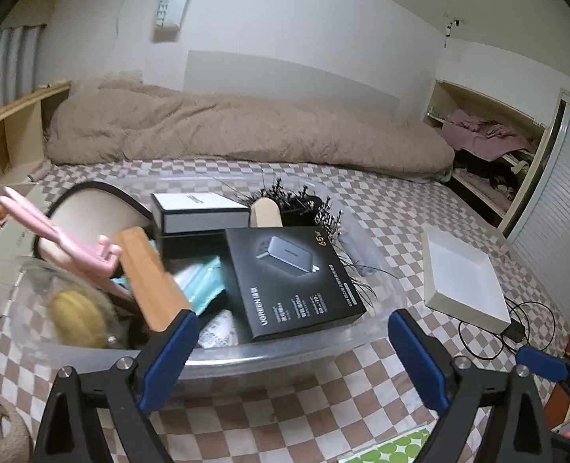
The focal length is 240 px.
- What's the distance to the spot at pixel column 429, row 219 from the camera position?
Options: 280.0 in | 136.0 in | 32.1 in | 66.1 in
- 32.1 in
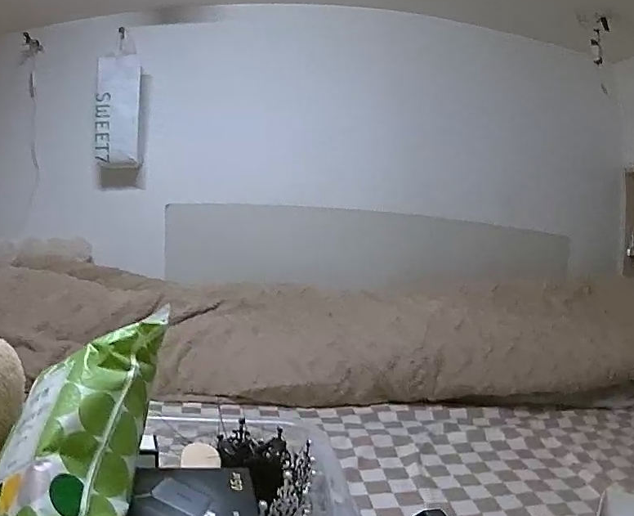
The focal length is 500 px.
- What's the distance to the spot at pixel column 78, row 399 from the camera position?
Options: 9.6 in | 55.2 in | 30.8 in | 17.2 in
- 9.6 in
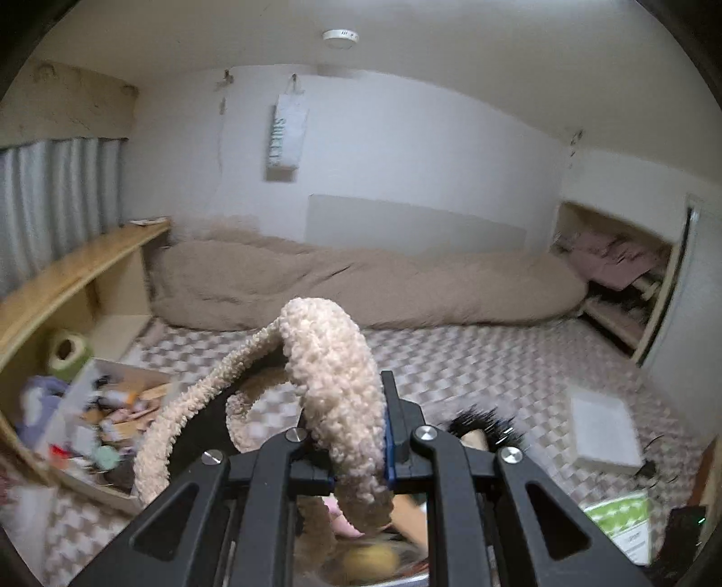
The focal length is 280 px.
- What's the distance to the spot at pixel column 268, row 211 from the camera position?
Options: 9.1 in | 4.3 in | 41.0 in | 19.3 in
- 41.0 in
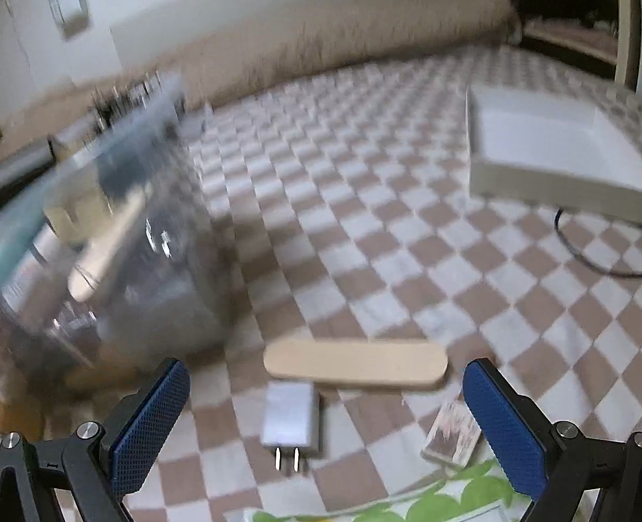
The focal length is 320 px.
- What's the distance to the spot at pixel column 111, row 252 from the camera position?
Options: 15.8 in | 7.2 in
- 7.2 in
